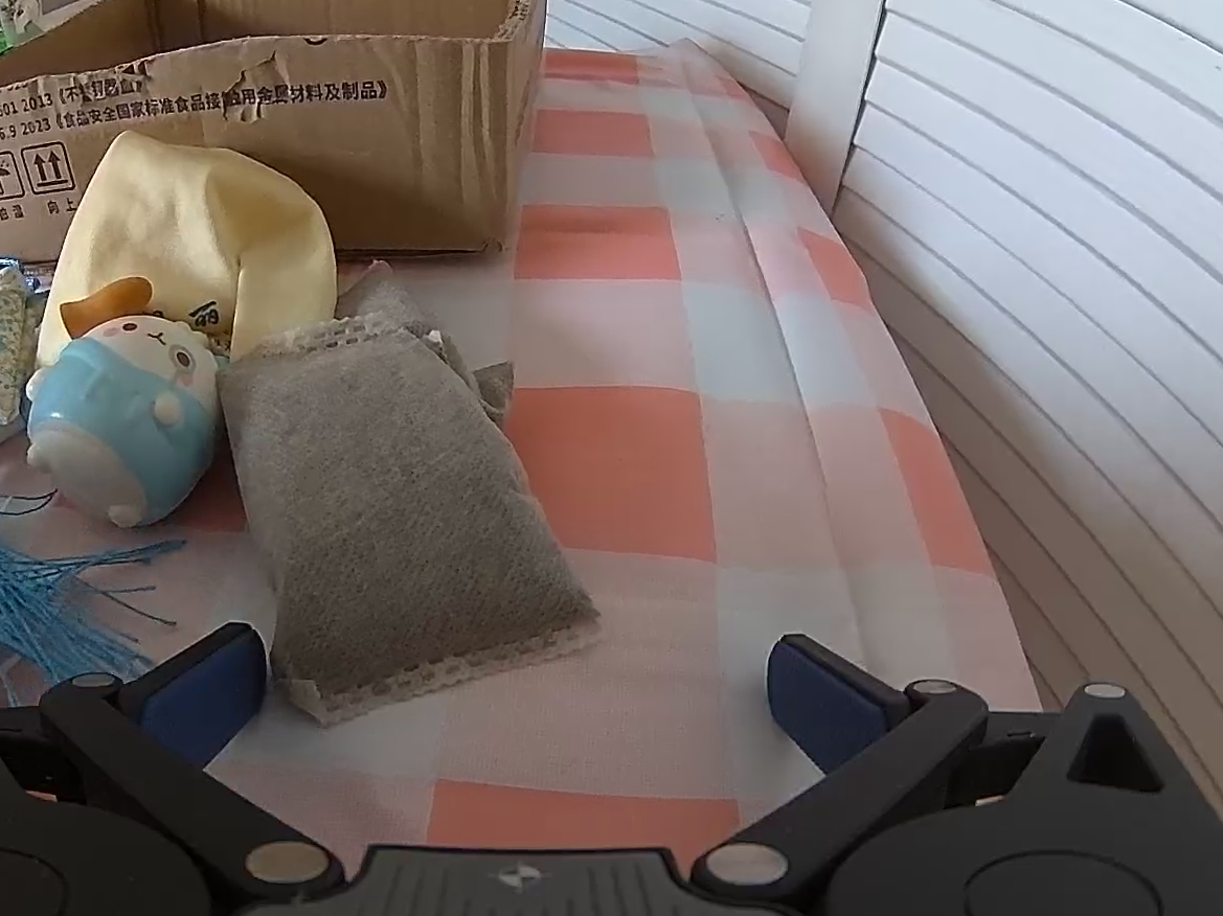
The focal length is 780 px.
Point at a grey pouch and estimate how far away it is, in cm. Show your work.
Location: (408, 544)
Endpoints: (257, 543), (520, 465)
Apparent size = sqrt((520 - 257)^2 + (543 - 465)^2) = 274 px
True size ≈ 5.6 cm
Depth = focal length * true size / apparent size = 780 * 5.6 / 274 = 15.9 cm
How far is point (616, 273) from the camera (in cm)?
25.5
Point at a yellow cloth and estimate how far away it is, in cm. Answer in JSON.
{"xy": [233, 251], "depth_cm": 19.6}
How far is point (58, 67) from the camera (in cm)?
32.1
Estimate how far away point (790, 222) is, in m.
0.293
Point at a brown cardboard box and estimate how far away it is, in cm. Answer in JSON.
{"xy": [379, 82], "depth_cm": 21.1}
